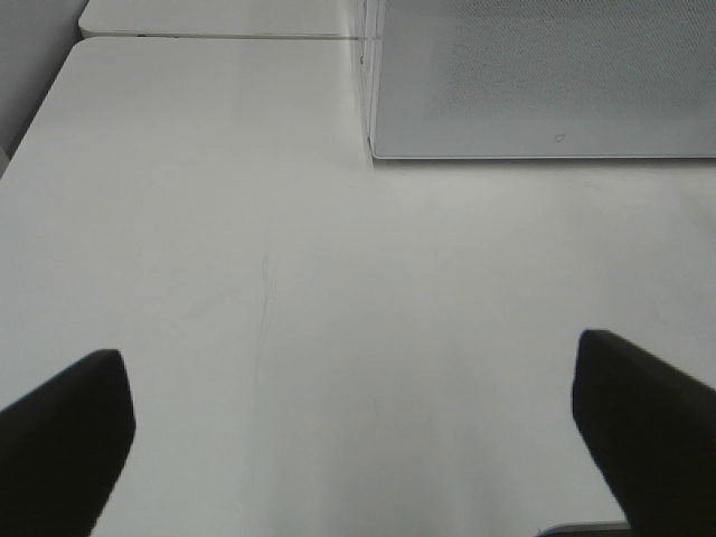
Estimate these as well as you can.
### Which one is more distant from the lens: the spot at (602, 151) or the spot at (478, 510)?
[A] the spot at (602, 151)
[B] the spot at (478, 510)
[A]

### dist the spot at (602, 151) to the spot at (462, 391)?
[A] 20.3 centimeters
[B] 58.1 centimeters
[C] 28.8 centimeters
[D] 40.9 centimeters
[C]

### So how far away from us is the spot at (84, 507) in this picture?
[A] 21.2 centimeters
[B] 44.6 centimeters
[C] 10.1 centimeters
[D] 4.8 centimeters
[C]

